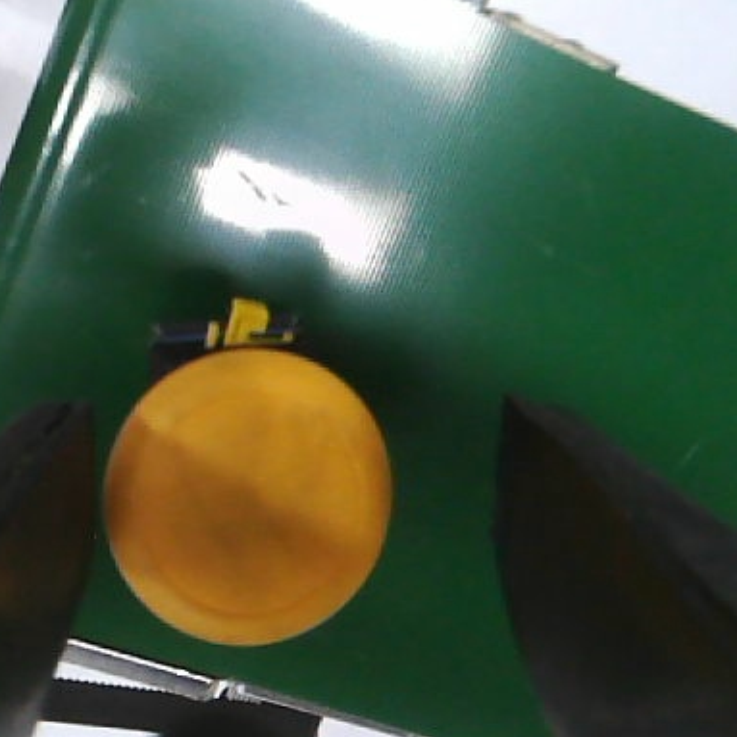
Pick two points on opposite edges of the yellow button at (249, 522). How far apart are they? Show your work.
Real size ≈ 4.3 cm
Endpoints: (249, 349), (249, 643)
Size in the image = 643 − 349 = 294 px
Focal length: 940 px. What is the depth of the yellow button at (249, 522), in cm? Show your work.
Depth = focal length × real size / size in the image = 940 × 4.3 / 294 = 13.7 cm
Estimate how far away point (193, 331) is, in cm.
18.6
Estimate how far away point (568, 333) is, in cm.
20.8
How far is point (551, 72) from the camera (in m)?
0.199
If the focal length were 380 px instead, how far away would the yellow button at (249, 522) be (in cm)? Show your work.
Depth = focal length × real size / size in the image = 380 × 4.3 / 294 = 5.6 cm
